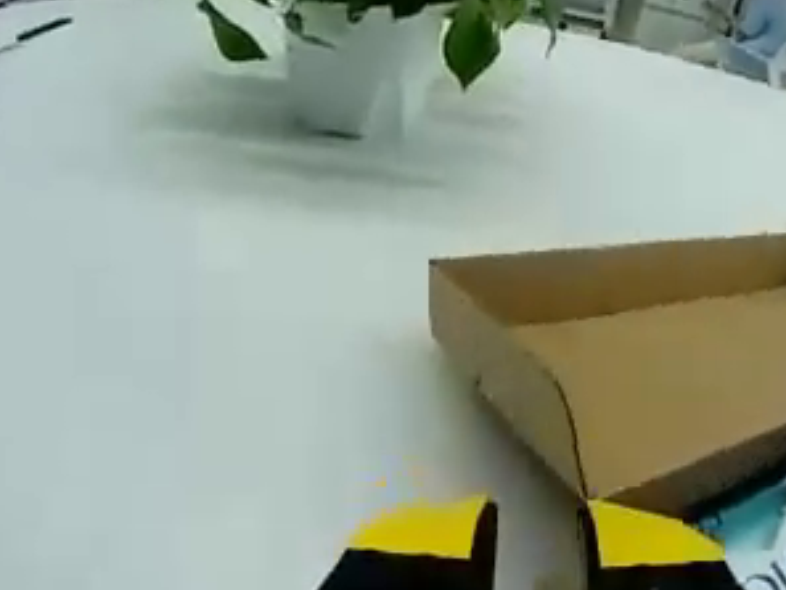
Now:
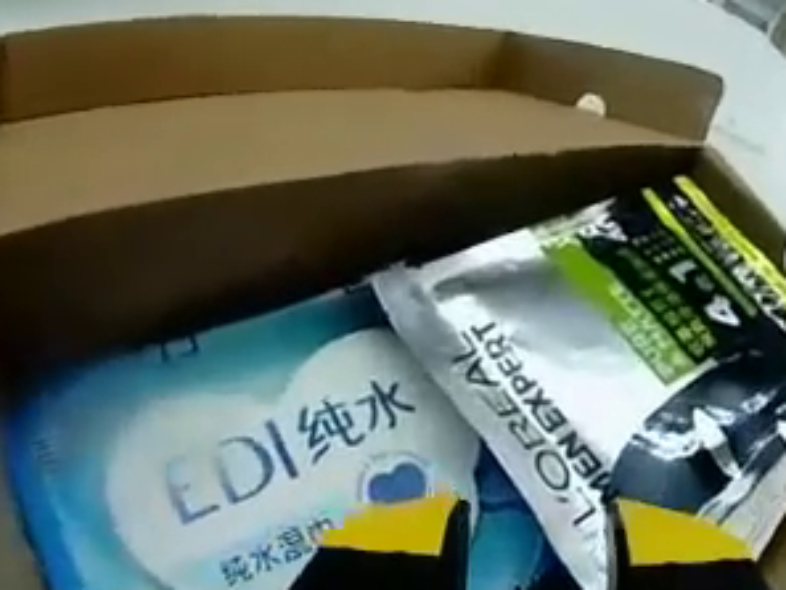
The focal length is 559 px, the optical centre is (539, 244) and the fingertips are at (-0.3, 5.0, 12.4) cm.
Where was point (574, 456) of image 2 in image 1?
out of view
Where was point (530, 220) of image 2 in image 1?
out of view
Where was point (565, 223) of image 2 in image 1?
out of view
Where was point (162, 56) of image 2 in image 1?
[575, 283]
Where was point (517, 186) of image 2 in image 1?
out of view
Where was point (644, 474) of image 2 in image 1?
out of view
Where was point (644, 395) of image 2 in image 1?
out of view
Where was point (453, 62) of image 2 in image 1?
[774, 265]
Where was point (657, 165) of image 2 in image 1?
out of view
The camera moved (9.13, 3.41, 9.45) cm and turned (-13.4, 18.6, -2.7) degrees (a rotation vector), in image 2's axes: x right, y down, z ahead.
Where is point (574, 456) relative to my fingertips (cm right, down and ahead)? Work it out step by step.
In image 1: out of view, so can't triangulate
Depth by eye ~ 14.1 cm
Right of the camera ~ 0.9 cm
Down from the camera ~ 5.6 cm
Offset = (right, down, depth) - fingertips = (0.9, 5.6, 14.1) - (-0.3, 5.0, 12.4) = (1.2, 0.6, 1.7) cm
If I closed now, would that point be between the fingertips? no
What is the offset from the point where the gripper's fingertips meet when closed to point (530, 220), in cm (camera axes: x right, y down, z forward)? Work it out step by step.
In image 1: out of view, so can't triangulate
Depth by eye ~ 20.5 cm
Right of the camera = (x - centre x) * depth / focal length = (530 - 539) * 20.5 / 559 = -0.3 cm
Down from the camera = (y - centre y) * depth / focal length = (220 - 244) * 20.5 / 559 = -0.9 cm
Offset = (right, down, depth) - fingertips = (-0.3, -0.9, 20.5) - (-0.3, 5.0, 12.4) = (0.0, -5.9, 8.1) cm
If I closed now, would that point be between the fingertips? no
